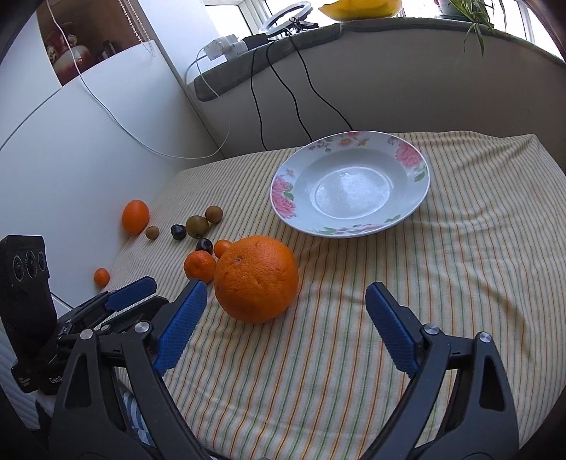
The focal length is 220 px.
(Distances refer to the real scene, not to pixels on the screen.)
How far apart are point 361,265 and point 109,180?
0.498m

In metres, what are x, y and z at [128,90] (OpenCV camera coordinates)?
(-0.378, -0.322, 0.348)

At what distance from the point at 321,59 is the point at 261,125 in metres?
0.223

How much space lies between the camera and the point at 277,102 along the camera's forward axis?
1.460 ft

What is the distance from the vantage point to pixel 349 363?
0.128 m

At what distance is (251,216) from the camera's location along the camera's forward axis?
280mm

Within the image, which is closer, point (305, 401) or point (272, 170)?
point (305, 401)

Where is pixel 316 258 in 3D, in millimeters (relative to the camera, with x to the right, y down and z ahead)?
(30, 33, 202)

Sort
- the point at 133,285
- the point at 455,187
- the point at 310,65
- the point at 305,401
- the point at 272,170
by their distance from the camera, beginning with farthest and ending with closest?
1. the point at 310,65
2. the point at 272,170
3. the point at 455,187
4. the point at 133,285
5. the point at 305,401

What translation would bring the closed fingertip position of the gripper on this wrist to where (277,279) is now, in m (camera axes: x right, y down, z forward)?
(-0.006, 0.003, 0.020)

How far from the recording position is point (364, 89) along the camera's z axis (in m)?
0.373

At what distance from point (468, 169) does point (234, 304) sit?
0.966 ft

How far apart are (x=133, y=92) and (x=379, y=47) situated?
0.559m

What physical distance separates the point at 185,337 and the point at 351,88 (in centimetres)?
48.7

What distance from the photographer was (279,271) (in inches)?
6.00

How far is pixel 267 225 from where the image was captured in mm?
258

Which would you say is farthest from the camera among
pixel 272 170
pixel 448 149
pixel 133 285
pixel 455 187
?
pixel 272 170

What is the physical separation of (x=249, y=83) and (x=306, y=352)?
522mm

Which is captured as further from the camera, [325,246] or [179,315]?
[325,246]

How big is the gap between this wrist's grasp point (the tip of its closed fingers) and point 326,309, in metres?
0.057

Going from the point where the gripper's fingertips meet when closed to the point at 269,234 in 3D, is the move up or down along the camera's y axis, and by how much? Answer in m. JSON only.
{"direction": "up", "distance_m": 0.024}

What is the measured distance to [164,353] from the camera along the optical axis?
59 millimetres

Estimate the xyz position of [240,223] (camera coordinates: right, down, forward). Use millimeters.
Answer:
(-58, 0, 279)

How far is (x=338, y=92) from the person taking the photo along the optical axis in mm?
397

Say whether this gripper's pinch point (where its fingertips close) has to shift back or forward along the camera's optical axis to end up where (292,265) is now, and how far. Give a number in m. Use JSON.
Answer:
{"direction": "forward", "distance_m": 0.032}

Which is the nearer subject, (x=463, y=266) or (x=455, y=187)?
(x=463, y=266)

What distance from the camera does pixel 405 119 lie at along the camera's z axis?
0.388 metres
